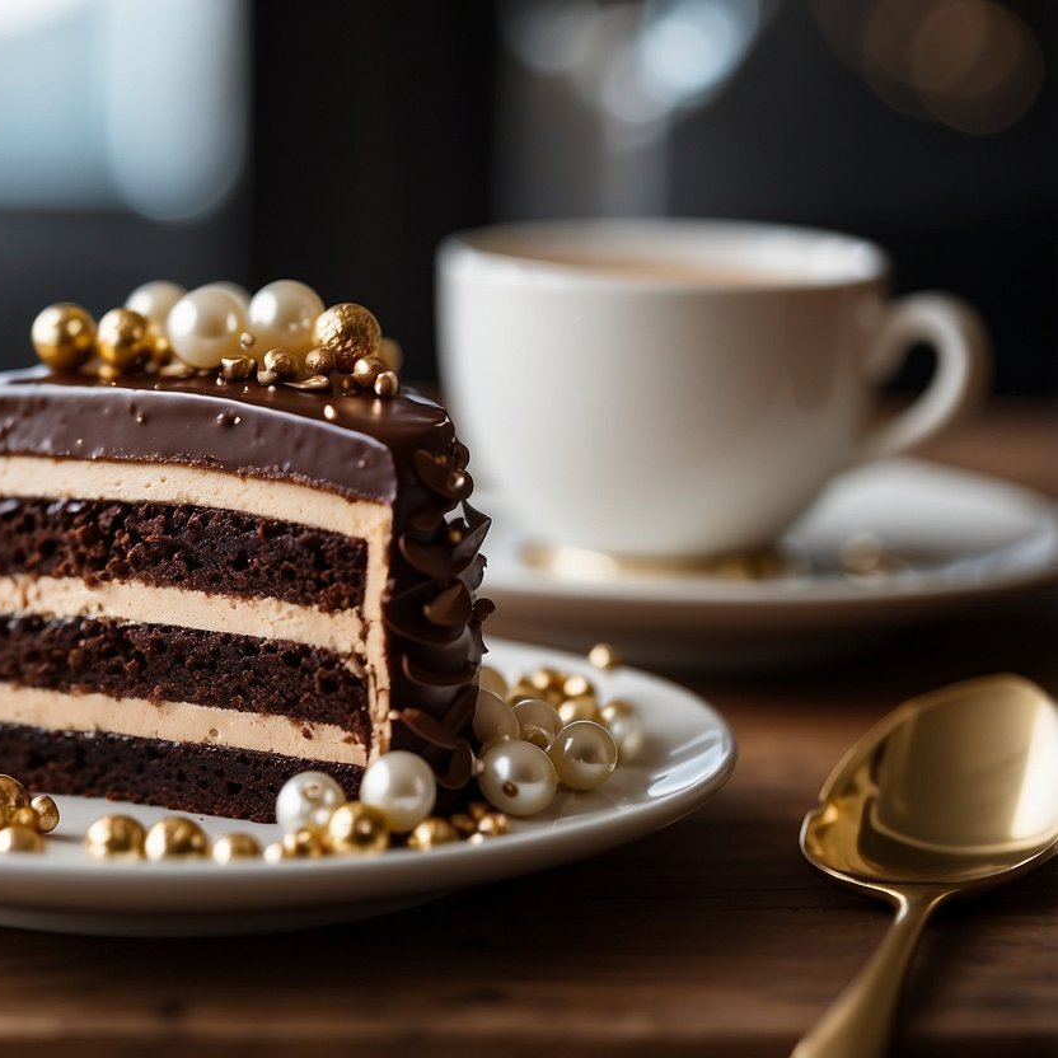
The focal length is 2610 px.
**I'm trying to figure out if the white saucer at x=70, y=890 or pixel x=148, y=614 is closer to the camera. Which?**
the white saucer at x=70, y=890

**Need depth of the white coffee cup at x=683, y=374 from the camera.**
53.6 cm

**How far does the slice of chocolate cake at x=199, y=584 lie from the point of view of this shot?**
44.1 cm

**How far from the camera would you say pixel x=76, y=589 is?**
45.2 cm

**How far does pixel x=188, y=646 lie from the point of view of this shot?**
44.3 cm

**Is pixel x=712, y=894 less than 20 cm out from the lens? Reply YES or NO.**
NO

